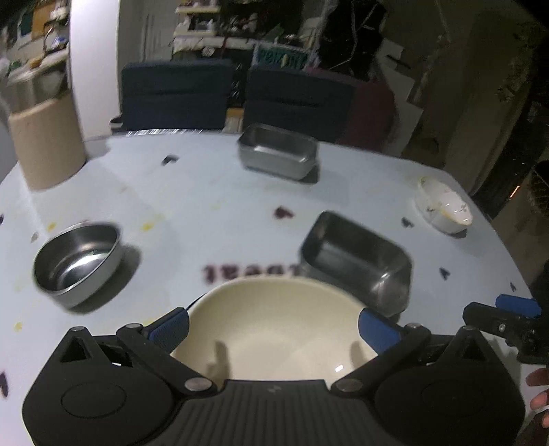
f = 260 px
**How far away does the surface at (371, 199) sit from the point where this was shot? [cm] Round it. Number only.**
45

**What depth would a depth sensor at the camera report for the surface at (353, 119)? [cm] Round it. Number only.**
170

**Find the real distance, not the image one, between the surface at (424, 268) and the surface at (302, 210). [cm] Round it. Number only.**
22

